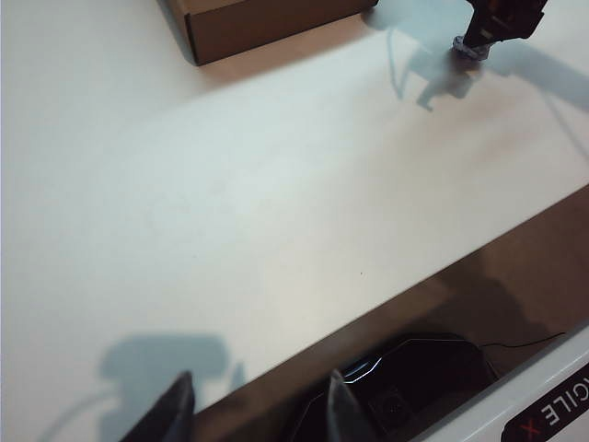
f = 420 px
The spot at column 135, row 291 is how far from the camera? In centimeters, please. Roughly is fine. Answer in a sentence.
Seen from the camera, the spot at column 135, row 291 lies at a depth of 33 centimetres.
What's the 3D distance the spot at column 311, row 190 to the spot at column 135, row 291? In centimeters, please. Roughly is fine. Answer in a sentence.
The real-world distance between the spot at column 311, row 190 and the spot at column 135, row 291 is approximately 17 centimetres.
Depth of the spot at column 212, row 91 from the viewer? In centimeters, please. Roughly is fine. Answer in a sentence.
The spot at column 212, row 91 appears at a camera distance of 40 centimetres.
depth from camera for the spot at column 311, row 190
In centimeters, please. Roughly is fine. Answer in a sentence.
The spot at column 311, row 190 sits 38 centimetres from the camera.
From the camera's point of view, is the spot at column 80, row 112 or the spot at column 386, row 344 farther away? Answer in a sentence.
When the spot at column 386, row 344 and the spot at column 80, row 112 are compared by camera distance, the farther is the spot at column 386, row 344.
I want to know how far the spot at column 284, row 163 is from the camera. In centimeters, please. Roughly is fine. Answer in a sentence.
The estimated depth of the spot at column 284, row 163 from the camera is 38 centimetres.
